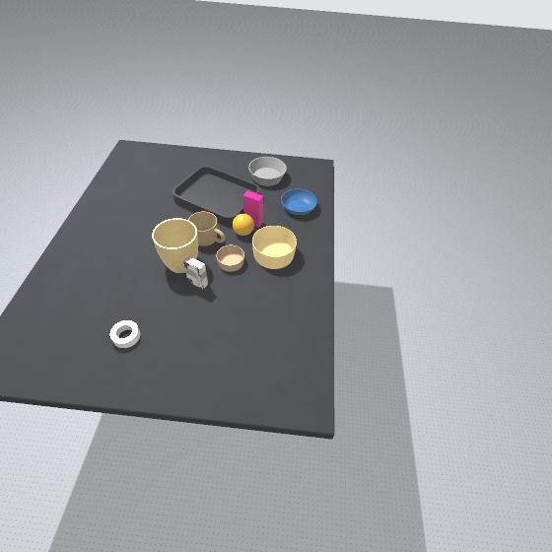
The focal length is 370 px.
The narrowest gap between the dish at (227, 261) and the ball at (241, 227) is 1.9 inches.
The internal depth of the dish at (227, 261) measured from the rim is 0.9 inches.
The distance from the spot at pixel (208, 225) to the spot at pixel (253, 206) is 5.2 inches.
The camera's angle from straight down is 39°.
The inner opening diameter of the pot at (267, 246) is 4.2 inches.
